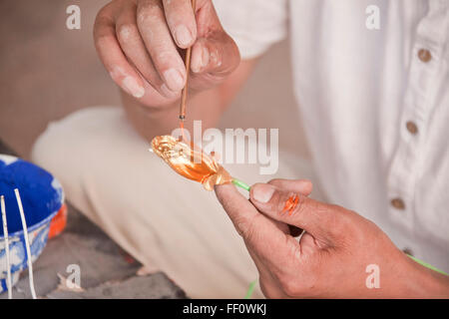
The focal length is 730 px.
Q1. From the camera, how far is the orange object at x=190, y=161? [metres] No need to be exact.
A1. 0.52 m

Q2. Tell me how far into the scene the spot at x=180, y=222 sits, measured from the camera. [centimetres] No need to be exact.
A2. 68 cm

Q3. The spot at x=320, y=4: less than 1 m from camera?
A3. Yes

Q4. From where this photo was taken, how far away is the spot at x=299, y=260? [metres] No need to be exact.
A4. 0.50 m

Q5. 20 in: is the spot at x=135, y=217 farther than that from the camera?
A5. Yes

